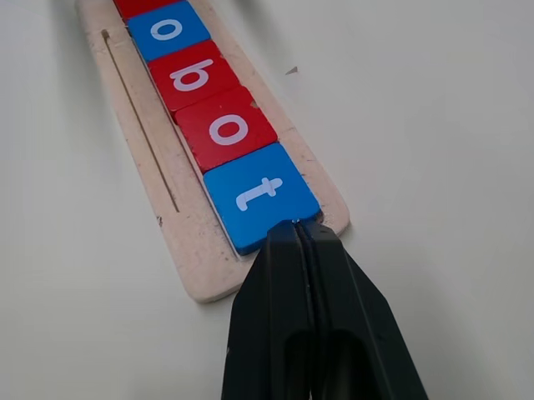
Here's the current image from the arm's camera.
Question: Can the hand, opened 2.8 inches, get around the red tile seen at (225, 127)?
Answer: yes

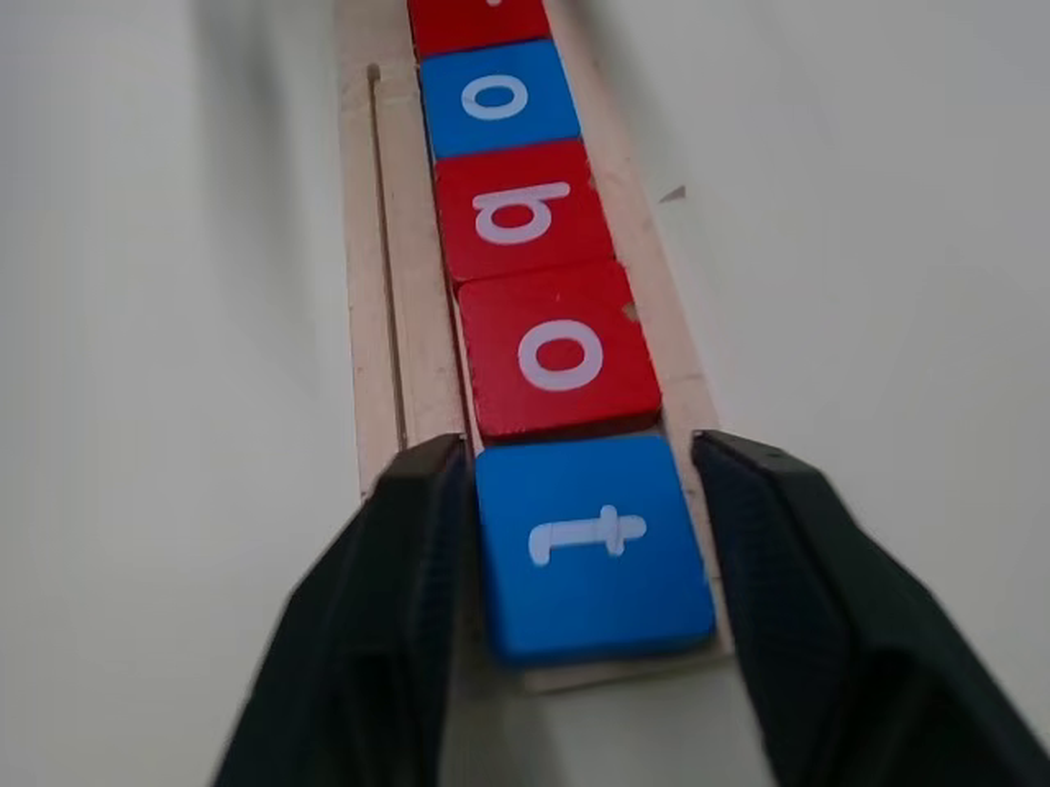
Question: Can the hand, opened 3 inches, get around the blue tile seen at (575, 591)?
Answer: yes

